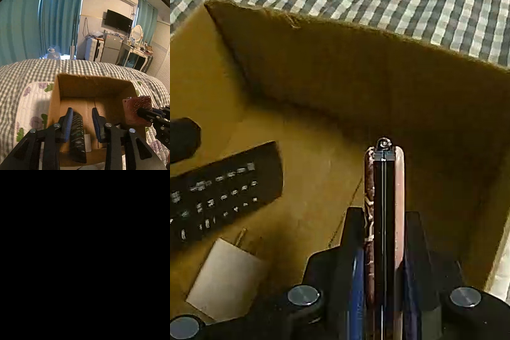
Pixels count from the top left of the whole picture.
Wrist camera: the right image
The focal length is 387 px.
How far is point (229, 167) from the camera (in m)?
0.22
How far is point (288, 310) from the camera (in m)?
0.07
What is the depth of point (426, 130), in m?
0.26
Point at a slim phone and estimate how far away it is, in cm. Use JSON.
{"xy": [383, 239], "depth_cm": 9.5}
